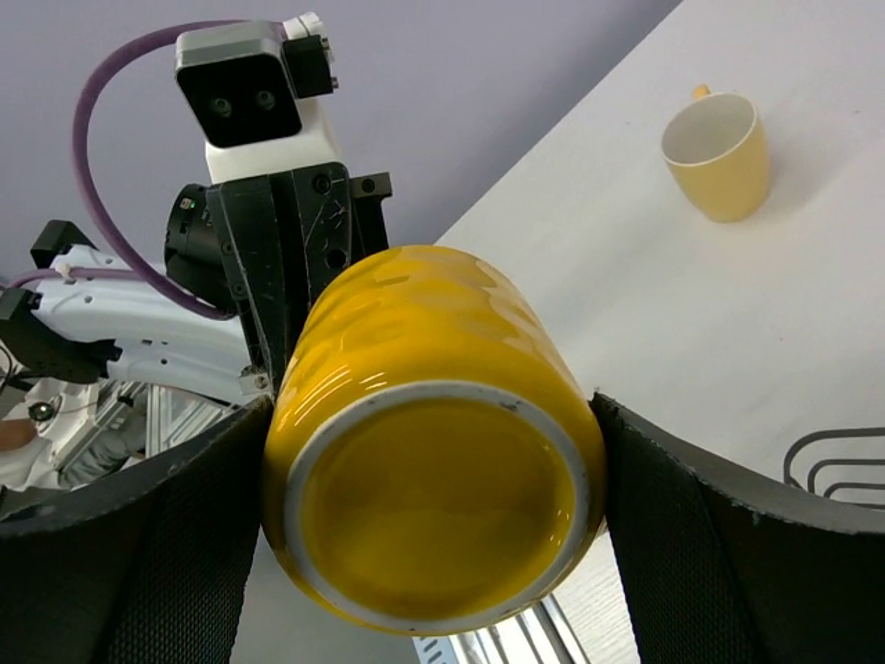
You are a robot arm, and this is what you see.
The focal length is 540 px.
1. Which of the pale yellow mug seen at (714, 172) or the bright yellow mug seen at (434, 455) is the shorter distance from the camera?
The bright yellow mug is closer.
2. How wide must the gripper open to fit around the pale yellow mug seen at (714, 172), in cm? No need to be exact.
11 centimetres or so.
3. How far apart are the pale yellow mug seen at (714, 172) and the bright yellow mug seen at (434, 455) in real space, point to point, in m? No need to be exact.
They're about 0.45 metres apart.
